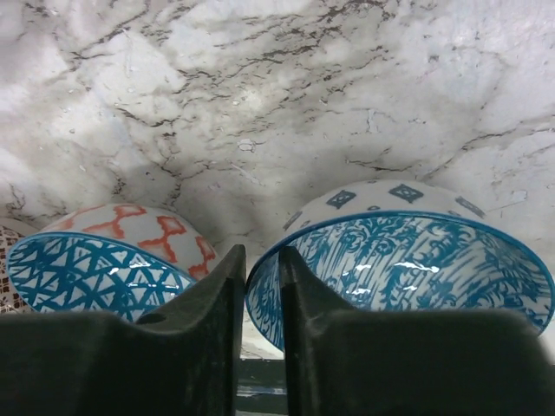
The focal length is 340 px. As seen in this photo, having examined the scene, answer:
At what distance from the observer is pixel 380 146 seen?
15.3 cm

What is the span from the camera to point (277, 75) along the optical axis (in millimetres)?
139

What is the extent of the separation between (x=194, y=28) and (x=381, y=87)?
0.08 metres

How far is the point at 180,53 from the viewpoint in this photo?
0.458 feet

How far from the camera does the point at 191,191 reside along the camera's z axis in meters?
0.19

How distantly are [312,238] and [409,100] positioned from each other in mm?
76

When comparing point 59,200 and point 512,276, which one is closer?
point 512,276

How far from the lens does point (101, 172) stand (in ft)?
0.62

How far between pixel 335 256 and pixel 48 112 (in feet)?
0.54

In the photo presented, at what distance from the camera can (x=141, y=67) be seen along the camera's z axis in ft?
0.48

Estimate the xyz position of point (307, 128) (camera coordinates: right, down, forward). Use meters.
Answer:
(0.013, -0.036, 0.153)

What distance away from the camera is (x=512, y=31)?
0.12 meters

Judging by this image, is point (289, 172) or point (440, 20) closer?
point (440, 20)

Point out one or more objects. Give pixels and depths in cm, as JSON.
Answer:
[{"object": "triangle-patterned blue bowl", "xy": [87, 273], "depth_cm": 20.9}]

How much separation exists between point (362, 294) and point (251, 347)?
149 millimetres

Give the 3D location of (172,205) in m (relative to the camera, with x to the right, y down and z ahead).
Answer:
(-0.062, -0.002, 0.199)

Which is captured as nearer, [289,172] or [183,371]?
[183,371]

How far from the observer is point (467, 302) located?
160mm
